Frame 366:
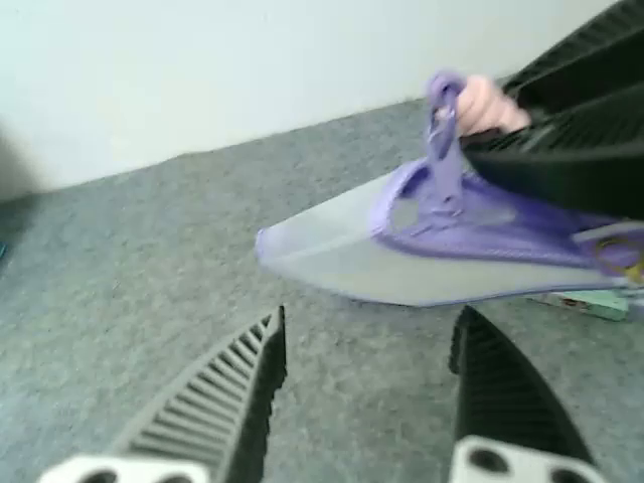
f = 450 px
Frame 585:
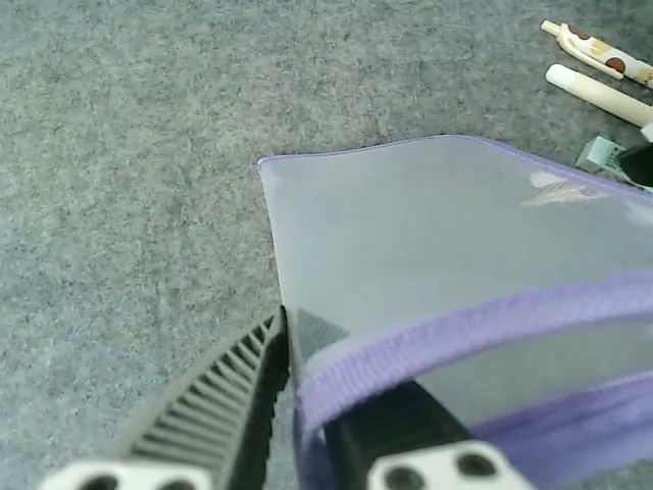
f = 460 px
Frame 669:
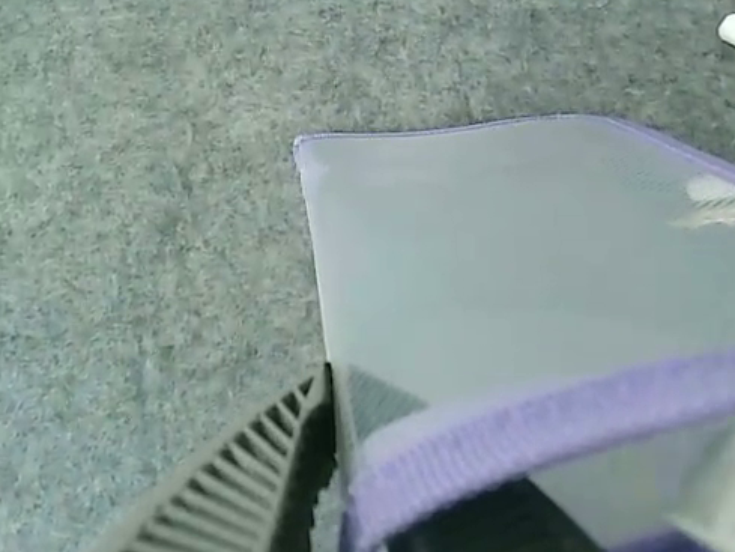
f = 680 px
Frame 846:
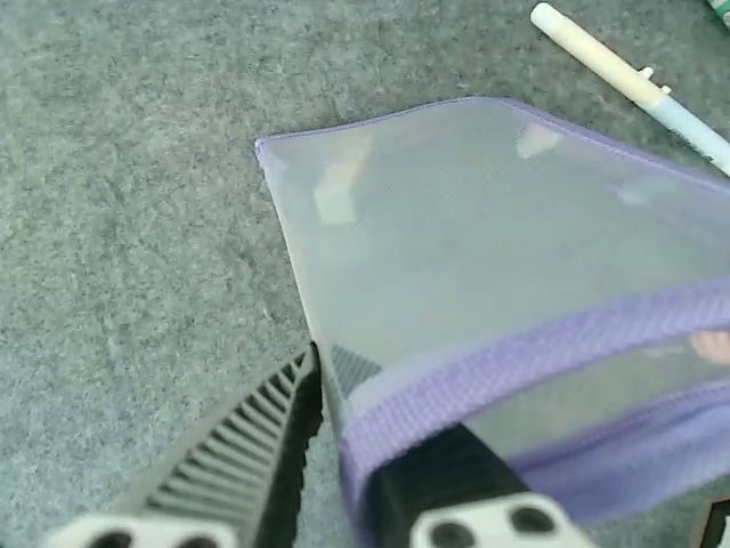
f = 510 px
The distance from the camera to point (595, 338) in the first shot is 30.2 centimetres.
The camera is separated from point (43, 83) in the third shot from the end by 30.5 centimetres.
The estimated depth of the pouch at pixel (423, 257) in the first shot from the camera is 14.3 centimetres.
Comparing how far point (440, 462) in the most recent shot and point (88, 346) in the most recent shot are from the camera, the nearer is point (440, 462) in the most recent shot.
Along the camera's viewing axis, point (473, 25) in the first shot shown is 50.0 centimetres out.
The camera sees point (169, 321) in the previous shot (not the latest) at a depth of 27.8 centimetres.
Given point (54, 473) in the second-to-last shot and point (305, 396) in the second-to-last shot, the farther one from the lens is point (54, 473) in the second-to-last shot.
